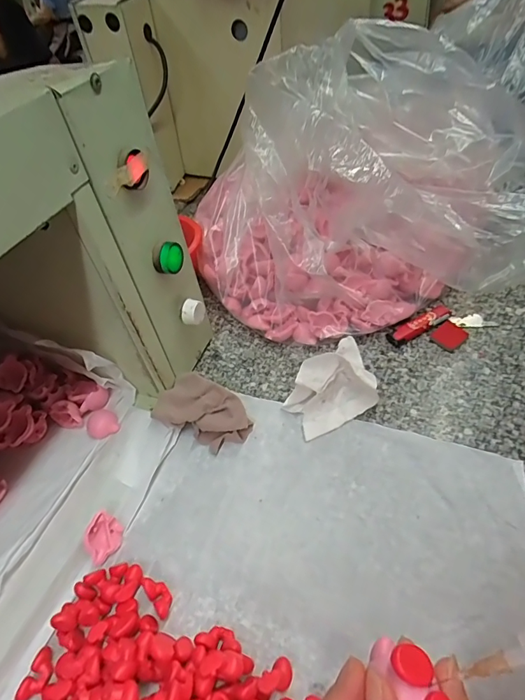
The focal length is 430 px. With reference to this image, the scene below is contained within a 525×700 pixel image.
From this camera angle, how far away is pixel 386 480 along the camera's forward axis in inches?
14.10

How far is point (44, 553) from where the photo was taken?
332mm

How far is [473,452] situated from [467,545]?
79 mm

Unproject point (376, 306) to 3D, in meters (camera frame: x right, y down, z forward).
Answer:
(0.124, -0.047, 0.469)

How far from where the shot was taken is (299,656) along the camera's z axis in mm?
281

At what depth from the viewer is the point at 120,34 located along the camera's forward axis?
1.996 feet

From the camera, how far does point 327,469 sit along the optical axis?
37.3 centimetres

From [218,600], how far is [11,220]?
287mm

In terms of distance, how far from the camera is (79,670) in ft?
0.918

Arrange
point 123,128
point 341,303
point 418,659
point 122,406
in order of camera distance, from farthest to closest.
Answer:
point 341,303 → point 122,406 → point 123,128 → point 418,659

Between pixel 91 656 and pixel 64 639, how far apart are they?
2.8 centimetres

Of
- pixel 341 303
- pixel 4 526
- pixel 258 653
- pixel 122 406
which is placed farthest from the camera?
pixel 341 303

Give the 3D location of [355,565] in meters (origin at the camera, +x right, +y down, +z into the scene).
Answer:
(0.068, 0.158, 0.314)

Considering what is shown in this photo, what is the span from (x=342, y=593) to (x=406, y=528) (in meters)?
0.071

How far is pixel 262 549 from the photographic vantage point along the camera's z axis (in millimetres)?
329

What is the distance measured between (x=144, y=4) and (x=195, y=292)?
496 mm

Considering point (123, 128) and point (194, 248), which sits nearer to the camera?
point (123, 128)

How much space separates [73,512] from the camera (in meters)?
0.352

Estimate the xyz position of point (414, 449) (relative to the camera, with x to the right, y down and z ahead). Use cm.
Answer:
(13.1, 8.6, 37.1)

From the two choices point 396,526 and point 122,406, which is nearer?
point 396,526

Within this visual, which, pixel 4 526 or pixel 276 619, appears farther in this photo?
pixel 4 526

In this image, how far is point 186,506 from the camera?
1.187 feet

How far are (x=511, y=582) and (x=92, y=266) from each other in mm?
374
